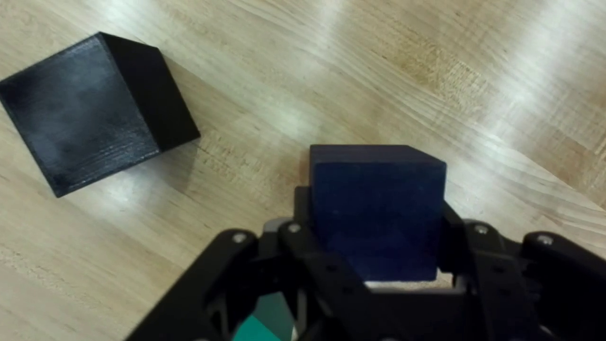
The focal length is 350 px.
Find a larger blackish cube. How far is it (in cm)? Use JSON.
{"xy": [80, 113], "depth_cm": 18.6}
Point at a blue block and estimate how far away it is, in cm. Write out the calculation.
Position in the image: (379, 218)
Edges: (309, 212), (444, 214)
Span in pixels = sqrt((444 - 309)**2 + (214 - 212)**2) = 135 px
True span ~ 5.4 cm
Distance from the camera = focal length * true span / span in pixels = 350 * 5.4 / 135 = 14.0 cm
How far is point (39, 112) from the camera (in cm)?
18.6
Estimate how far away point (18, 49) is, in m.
0.252
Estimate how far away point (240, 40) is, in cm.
24.2
